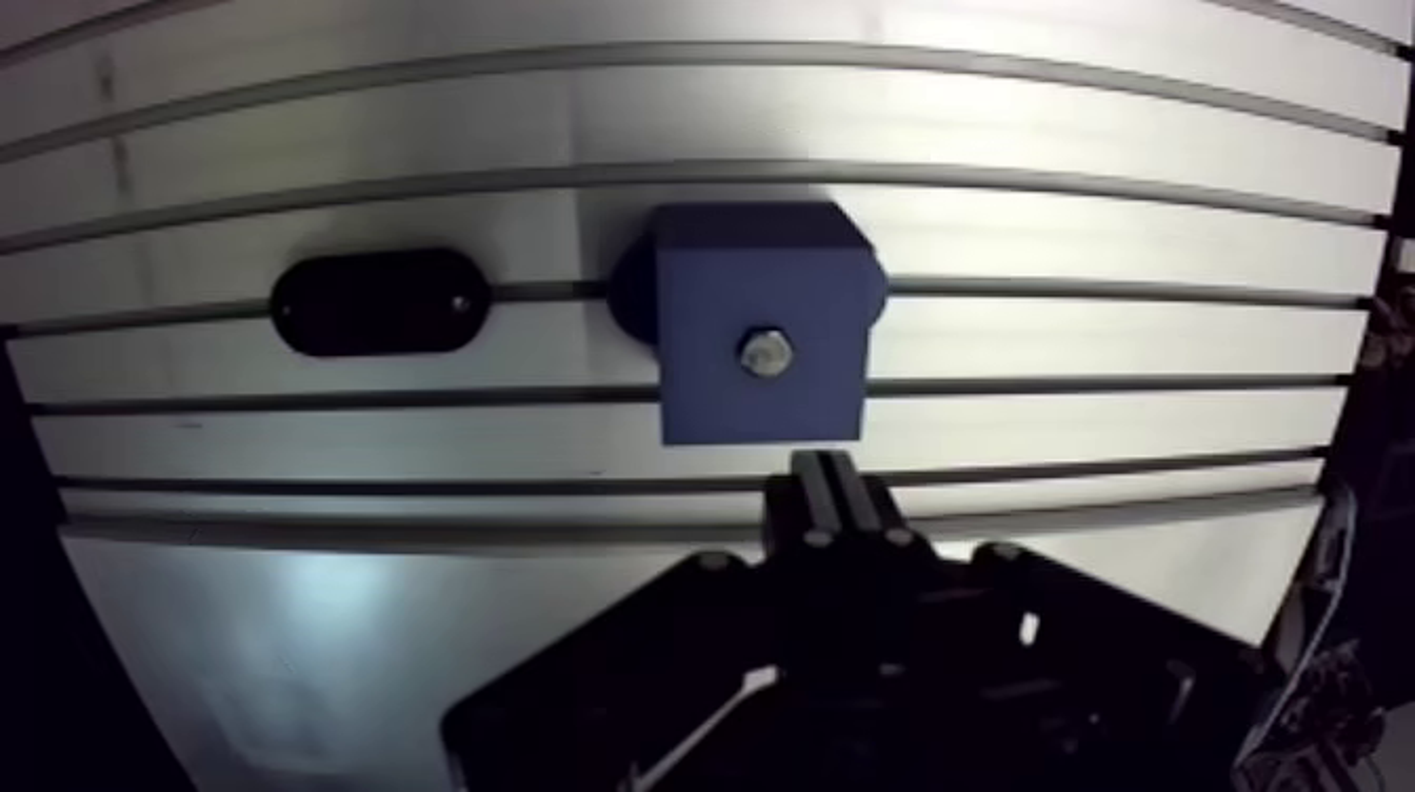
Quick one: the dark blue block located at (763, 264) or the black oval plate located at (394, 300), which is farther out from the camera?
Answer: black oval plate
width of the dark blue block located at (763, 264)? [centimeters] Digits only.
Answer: 7.4
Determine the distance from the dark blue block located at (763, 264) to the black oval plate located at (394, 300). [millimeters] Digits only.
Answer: 163
